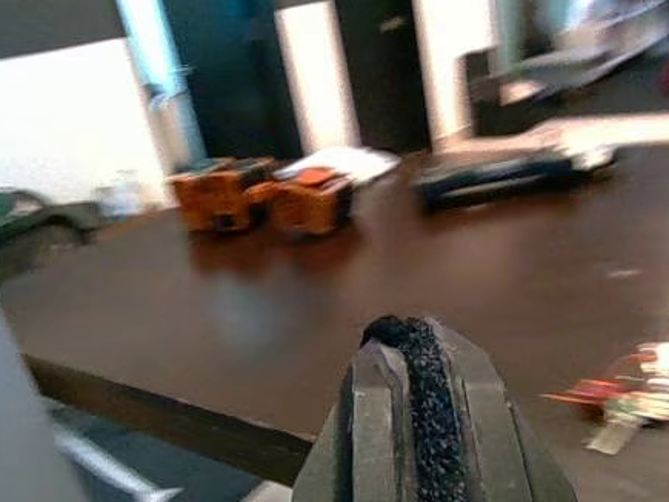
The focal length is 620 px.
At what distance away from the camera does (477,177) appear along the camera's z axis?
749 millimetres

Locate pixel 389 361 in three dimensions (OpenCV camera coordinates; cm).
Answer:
(0.8, 1.6, 9.2)

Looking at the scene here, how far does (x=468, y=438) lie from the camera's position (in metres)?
0.078

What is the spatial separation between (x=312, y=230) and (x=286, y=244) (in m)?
0.037

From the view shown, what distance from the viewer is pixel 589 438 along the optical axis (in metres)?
0.290

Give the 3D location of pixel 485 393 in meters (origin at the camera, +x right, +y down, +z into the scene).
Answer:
(0.021, 0.020, 0.086)

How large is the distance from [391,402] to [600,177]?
0.719 metres

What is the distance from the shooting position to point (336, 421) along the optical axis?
3.30 inches

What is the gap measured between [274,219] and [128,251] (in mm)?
203

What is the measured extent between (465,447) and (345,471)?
15 mm

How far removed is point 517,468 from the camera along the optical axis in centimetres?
7.5

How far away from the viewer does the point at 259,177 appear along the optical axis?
831 mm

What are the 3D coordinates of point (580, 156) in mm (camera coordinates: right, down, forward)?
(294, -113, 739)

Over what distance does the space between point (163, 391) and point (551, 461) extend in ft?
1.283

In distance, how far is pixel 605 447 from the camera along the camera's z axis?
0.927 ft

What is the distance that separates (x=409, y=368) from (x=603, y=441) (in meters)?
0.239

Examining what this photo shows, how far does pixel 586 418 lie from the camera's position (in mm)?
303

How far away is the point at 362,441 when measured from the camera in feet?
0.252
